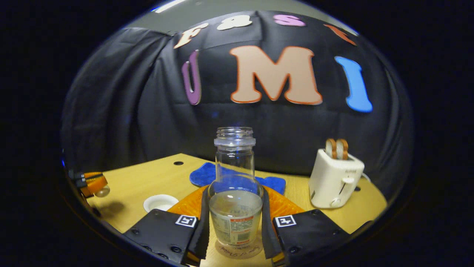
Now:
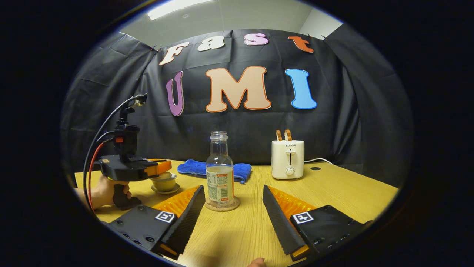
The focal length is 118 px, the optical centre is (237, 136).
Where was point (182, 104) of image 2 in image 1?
[199, 90]
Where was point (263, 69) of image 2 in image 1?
[309, 52]
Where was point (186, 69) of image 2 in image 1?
[205, 49]
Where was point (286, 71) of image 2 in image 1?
[337, 58]
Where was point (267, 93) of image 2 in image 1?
[317, 82]
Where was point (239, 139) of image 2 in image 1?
[275, 142]
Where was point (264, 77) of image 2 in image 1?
[311, 61]
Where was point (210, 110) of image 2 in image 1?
[237, 100]
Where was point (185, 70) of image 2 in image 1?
[203, 50]
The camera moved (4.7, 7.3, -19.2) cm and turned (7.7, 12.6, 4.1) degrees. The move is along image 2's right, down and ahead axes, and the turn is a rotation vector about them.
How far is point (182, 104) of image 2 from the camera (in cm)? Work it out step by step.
Same point in image 1: (199, 90)
Lens distortion: too large to triangulate
Depth ≈ 74.0 cm
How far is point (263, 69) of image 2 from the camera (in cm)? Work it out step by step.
Same point in image 1: (309, 52)
Lens distortion: too large to triangulate
Depth ≈ 65.5 cm
